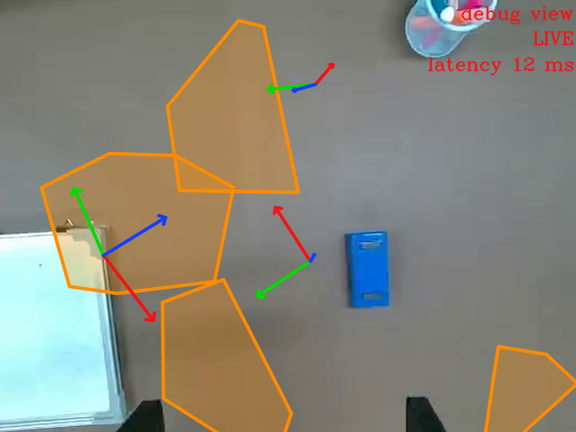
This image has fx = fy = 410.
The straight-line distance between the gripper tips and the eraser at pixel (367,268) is 0.435 meters.
